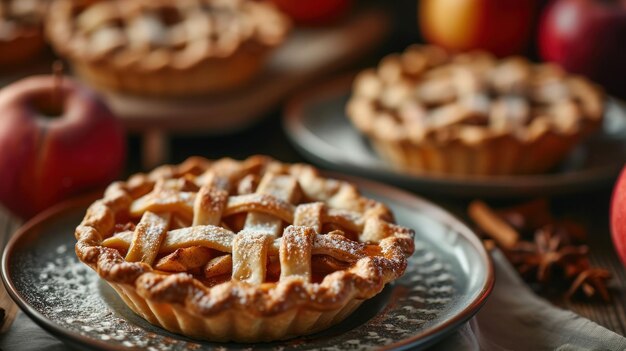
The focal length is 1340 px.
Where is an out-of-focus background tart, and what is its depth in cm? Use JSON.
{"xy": [473, 112], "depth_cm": 72.2}
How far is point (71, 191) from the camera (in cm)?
66.4
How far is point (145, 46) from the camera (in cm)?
78.2
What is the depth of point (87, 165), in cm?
66.2
